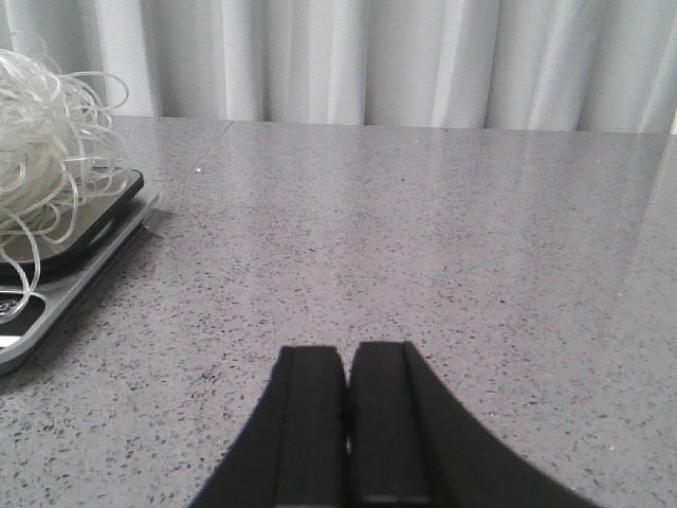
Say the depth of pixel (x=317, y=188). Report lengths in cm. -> 46.2cm.
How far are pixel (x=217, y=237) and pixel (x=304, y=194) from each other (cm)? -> 10.7cm.
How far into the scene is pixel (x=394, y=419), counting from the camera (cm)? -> 8.8cm.
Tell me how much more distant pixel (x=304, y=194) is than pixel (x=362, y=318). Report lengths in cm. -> 16.7cm.
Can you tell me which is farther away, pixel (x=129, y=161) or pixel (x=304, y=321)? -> Pixel (x=129, y=161).
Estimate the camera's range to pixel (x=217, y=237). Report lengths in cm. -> 36.8cm.
